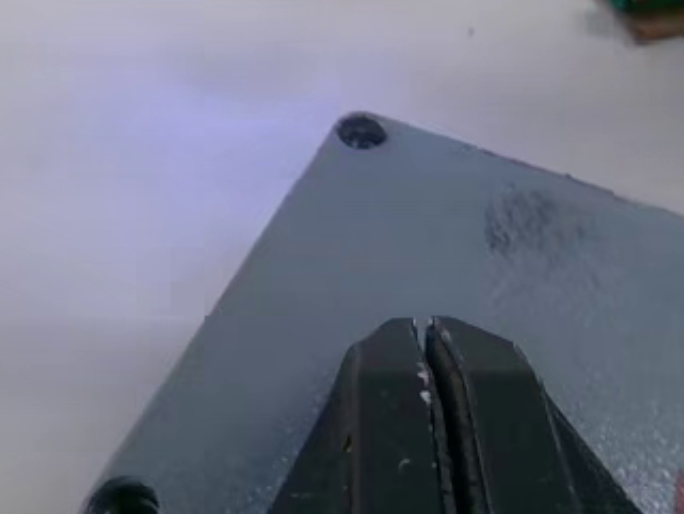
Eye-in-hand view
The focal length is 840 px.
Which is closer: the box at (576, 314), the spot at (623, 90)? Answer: the box at (576, 314)
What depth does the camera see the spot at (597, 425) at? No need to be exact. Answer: 11 cm
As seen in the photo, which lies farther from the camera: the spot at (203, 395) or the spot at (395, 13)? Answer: the spot at (395, 13)
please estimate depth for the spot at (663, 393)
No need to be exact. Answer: 11 cm
